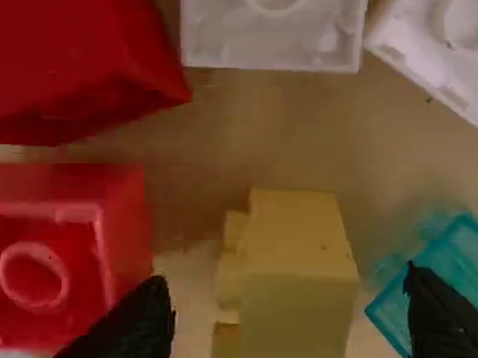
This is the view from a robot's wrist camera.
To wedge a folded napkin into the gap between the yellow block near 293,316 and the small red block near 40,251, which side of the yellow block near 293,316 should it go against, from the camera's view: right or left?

left

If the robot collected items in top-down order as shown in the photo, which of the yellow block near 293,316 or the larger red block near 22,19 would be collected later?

the yellow block

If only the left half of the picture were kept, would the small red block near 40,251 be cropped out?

no

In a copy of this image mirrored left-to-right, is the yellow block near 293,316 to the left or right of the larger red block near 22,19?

left

